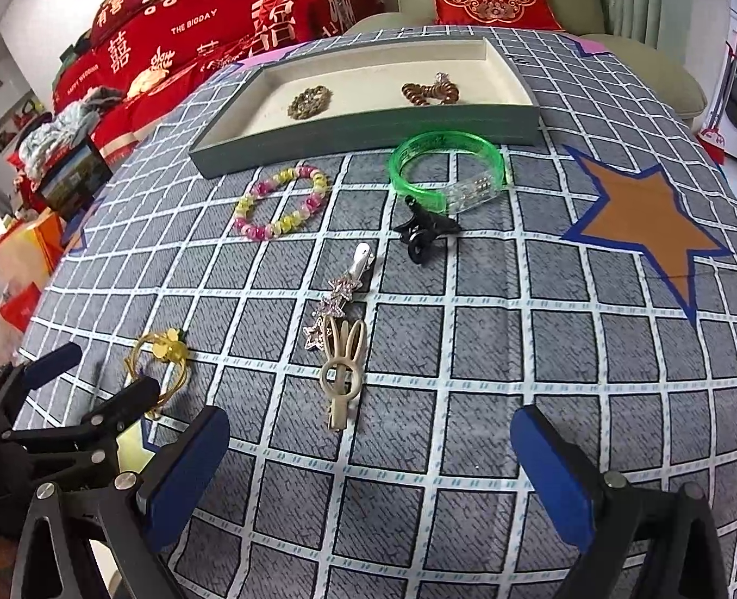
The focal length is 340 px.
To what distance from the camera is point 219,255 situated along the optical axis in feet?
0.70

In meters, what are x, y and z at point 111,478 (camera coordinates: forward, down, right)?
(0.089, 0.070, -0.103)

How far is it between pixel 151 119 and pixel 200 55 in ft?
1.68

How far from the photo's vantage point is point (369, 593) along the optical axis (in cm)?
9.9

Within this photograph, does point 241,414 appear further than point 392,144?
No

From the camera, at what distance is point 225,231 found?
22.4cm

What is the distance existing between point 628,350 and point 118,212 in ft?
1.54

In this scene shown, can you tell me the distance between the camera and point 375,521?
0.378ft

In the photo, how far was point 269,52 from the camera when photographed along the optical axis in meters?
0.51

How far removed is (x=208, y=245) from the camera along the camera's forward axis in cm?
22.0

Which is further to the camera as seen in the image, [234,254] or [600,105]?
[600,105]

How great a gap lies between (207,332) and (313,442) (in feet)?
0.31

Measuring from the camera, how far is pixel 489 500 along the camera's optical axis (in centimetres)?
11.1

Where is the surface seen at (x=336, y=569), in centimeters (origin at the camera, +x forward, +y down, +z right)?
(10.6, 11.3, -1.3)

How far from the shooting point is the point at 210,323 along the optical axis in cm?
18.4

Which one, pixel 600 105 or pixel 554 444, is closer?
pixel 554 444

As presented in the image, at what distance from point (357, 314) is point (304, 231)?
0.238 ft

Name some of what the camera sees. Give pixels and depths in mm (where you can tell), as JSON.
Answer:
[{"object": "yellow hair tie", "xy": [160, 361]}, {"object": "pink-yellow bead bracelet", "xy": [280, 201]}, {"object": "green bangle", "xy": [448, 168]}, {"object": "green tray", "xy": [378, 130], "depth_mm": 221}, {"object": "beige rabbit clip", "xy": [342, 372], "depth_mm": 149}, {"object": "star hair clip", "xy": [336, 299], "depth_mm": 165}]
